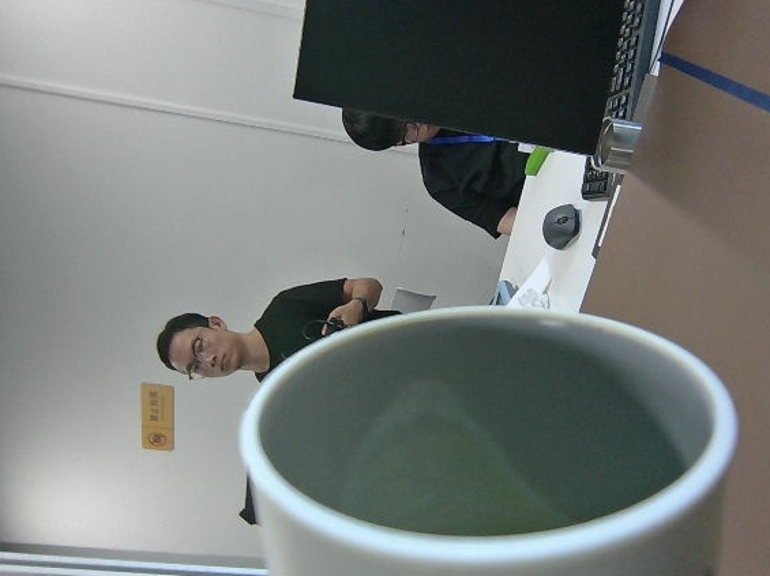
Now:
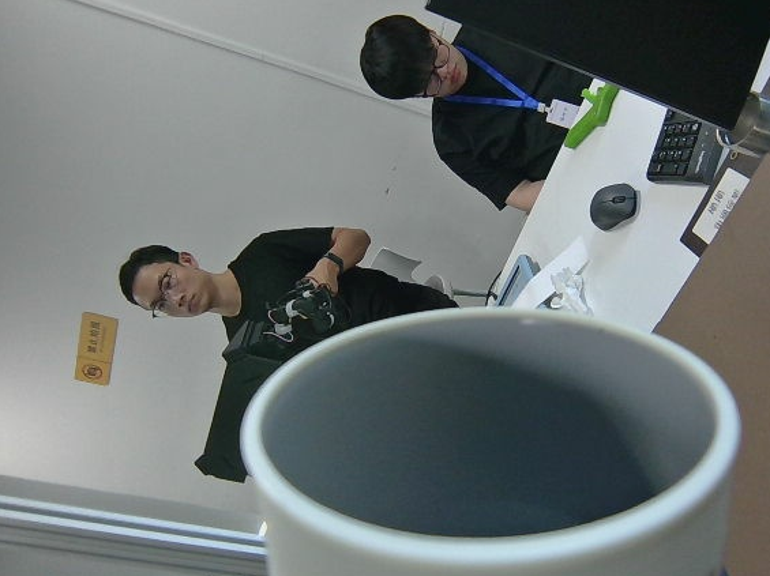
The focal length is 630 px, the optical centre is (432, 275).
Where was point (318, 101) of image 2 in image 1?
[325, 158]
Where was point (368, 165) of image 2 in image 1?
[381, 210]
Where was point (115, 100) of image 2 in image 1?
[143, 186]
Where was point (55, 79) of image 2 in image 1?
[89, 176]
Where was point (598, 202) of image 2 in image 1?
[548, 224]
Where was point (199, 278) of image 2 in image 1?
[229, 339]
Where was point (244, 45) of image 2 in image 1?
[251, 119]
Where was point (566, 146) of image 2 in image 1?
[528, 173]
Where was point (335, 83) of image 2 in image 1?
[338, 139]
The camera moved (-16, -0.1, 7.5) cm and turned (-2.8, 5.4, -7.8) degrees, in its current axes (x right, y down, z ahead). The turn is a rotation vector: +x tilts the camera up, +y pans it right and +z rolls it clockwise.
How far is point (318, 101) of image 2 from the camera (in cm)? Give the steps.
Match in image 1: (325, 158)
Lens distortion: small
Without the rotation = (325, 158) rotated by (2.8, -5.4, 7.8) degrees = (281, 105)
Disparity in x = 281 - 318 = -37 px
Pixels from centre = 281 - 432 = -151 px
Depth = (focal length * move right - pixels from centre * move ahead) / disparity = (630 * (-16) - (-151) * 7.5) / (-37) = (-10080 - (-1132.5)) / (-37) = -8947.5 / (-37) = 241.8 cm
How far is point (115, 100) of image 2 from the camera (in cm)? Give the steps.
Match in image 1: (143, 186)
Lens distortion: small
Without the rotation = (143, 186) rotated by (2.8, -5.4, 7.8) degrees = (83, 104)
Disparity in x = 83 - 115 = -32 px
Pixels from centre = 83 - 432 = -349 px
Depth = (focal length * move right - pixels from centre * move ahead) / disparity = (630 * (-16) - (-349) * 7.5) / (-32) = (-10080 - (-2617.5)) / (-32) = -7462.5 / (-32) = 233.2 cm
